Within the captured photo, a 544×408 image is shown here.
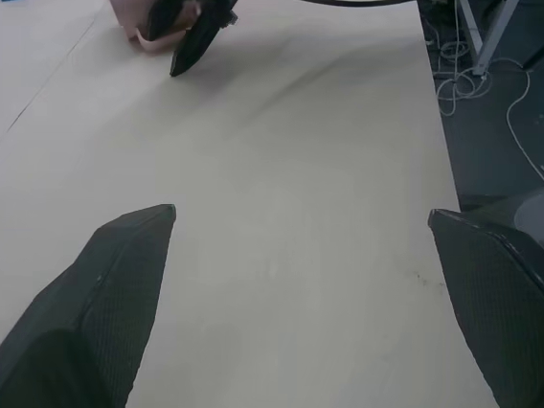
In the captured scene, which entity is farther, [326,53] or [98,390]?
[326,53]

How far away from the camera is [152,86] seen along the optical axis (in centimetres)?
38.8

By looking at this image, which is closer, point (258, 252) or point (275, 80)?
point (258, 252)

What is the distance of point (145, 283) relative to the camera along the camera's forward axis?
78mm

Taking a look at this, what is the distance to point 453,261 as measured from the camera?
89 mm

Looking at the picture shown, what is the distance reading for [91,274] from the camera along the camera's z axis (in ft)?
0.212

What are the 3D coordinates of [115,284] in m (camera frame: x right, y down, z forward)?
(-0.027, 0.014, 0.066)

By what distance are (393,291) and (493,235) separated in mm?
176

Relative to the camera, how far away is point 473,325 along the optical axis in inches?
3.09

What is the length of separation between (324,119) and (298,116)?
0.077 feet

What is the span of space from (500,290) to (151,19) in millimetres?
409

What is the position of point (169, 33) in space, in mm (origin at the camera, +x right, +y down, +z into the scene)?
(-111, -185, 403)

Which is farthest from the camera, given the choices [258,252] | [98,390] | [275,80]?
[275,80]

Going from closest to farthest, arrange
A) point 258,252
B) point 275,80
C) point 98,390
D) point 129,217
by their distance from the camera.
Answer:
point 98,390
point 129,217
point 258,252
point 275,80

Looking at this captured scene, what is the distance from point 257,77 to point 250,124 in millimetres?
70

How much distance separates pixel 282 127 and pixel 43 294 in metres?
0.288

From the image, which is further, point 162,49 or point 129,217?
point 162,49

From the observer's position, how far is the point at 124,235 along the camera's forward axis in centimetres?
7.4

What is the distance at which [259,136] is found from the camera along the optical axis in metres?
0.330

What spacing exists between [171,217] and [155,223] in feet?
0.045

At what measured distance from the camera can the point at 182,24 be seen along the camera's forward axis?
0.398 m

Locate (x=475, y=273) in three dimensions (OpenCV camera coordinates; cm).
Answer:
(4.3, 1.5, 7.9)

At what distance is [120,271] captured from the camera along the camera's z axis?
6.8 cm
